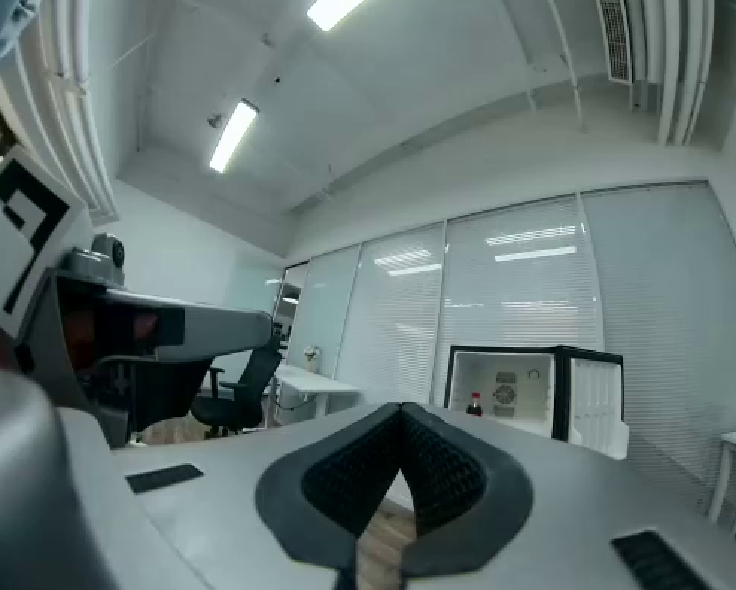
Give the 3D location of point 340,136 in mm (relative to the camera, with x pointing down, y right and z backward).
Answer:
(-1894, -377, -2395)

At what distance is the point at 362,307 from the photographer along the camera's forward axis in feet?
7.608

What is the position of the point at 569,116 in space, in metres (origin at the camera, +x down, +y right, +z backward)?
(-1.577, 1.688, -1.165)

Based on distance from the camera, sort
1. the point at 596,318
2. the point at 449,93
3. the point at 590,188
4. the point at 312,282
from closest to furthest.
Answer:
the point at 596,318, the point at 590,188, the point at 449,93, the point at 312,282

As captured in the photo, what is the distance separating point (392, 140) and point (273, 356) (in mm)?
2588

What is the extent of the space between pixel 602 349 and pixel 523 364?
0.620 m

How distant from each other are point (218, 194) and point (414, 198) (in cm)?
344.1

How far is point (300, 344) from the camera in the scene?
9.752 feet

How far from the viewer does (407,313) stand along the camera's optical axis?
190.1 cm

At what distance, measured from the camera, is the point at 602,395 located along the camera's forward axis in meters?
0.525

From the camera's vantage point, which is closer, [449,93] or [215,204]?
[449,93]

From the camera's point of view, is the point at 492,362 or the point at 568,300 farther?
the point at 568,300

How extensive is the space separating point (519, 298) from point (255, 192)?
14.091 ft

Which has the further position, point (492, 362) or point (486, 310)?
point (486, 310)

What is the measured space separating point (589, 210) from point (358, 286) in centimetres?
217.8

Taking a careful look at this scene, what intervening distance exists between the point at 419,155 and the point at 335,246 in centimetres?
157.5

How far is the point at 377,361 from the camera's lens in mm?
1980

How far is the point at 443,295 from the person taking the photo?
1.700 metres

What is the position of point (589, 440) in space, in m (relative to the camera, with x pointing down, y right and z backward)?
(0.509, 0.731, -0.468)

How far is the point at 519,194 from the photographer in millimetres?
1420

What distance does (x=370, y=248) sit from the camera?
2511 mm

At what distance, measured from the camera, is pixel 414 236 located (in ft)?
6.861

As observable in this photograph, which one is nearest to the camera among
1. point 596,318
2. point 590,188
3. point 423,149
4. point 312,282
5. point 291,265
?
point 596,318
